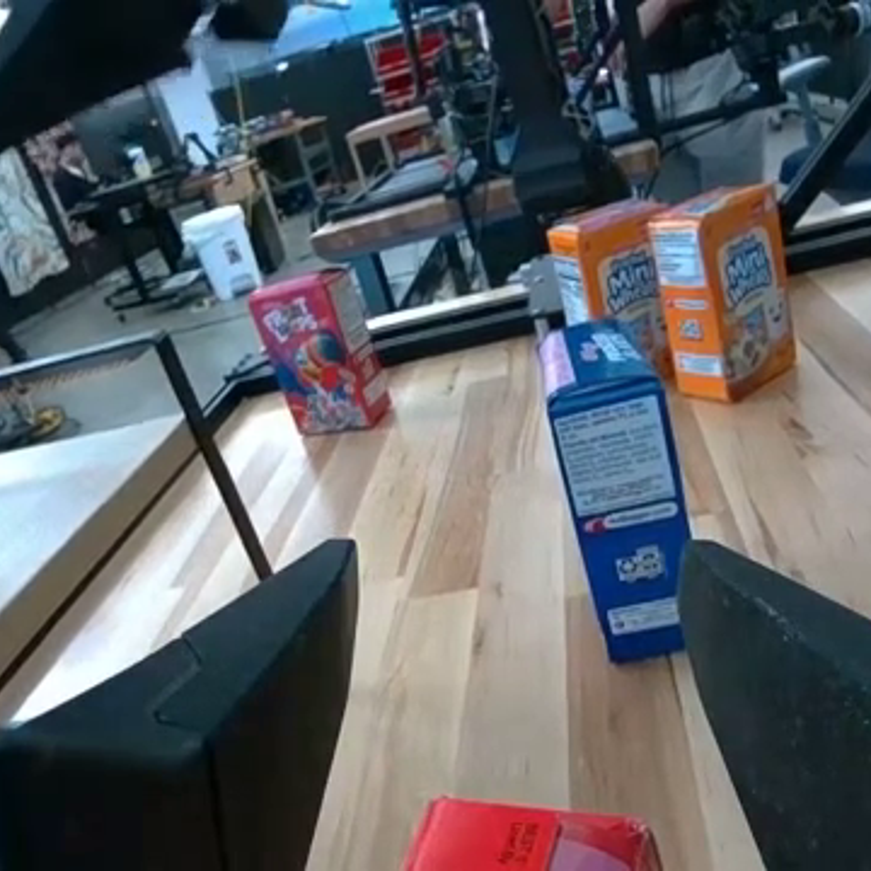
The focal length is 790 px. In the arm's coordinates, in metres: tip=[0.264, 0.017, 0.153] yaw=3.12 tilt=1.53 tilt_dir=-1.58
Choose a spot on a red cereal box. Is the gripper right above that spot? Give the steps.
Red cereal box: pixel (477, 835)
Spot straight below the gripper: (594, 794)
Offset right in the image ≈ -0.019 m
Offset up in the image ≈ -0.004 m
Image right, in the arm's axes = (cos(yaw), sin(yaw)) = (cos(3.12), sin(3.12)) = (-1.000, 0.022)
Image up, in the arm's axes = (-sin(yaw), cos(yaw)) = (-0.022, -1.000)
Move = offset right · image right + offset up · image up = -0.019 · (-1.000, 0.022) + (-0.004) · (-0.022, -1.000) = (0.019, 0.004) m
Target = tip + move = (0.264, 0.017) + (0.019, 0.004) = (0.283, 0.021) m
Distance to move = √(0.019² + 0.004²) = 0.019 m
Lined up (within 0.02 m)? 0.019 < 0.02, so yes
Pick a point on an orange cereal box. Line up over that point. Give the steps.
Orange cereal box: pixel (719, 245)
Spot straight below the gripper: (594, 794)
Offset right in the image ≈ 0.137 m
Offset up in the image ≈ 0.387 m
Image right, in the arm's axes = (cos(yaw), sin(yaw)) = (cos(3.12), sin(3.12)) = (-1.000, 0.022)
Image up, in the arm's axes = (-sin(yaw), cos(yaw)) = (-0.022, -1.000)
Move = offset right · image right + offset up · image up = 0.137 · (-1.000, 0.022) + 0.387 · (-0.022, -1.000) = (-0.146, -0.384) m
Target = tip + move = (0.264, 0.017) + (-0.146, -0.384) = (0.118, -0.367) m
Distance to move = √((-0.146)² + (-0.384)²) = 0.411 m
Lined up before moving (within 0.02 m)? 0.411 ≥ 0.02, so no
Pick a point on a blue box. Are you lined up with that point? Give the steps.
Blue box: pixel (610, 431)
Spot straight below the gripper: (594, 794)
Offset right in the image ≈ 0.029 m
Offset up in the image ≈ 0.167 m
Image right, in the arm's axes = (cos(yaw), sin(yaw)) = (cos(3.12), sin(3.12)) = (-1.000, 0.022)
Image up, in the arm's axes = (-sin(yaw), cos(yaw)) = (-0.022, -1.000)
Move = offset right · image right + offset up · image up = 0.029 · (-1.000, 0.022) + 0.167 · (-0.022, -1.000) = (-0.033, -0.166) m
Target = tip + move = (0.264, 0.017) + (-0.033, -0.166) = (0.231, -0.149) m
Distance to move = √((-0.033)² + (-0.166)²) = 0.169 m
Lined up (within 0.02 m)? 0.169 ≥ 0.02, so no
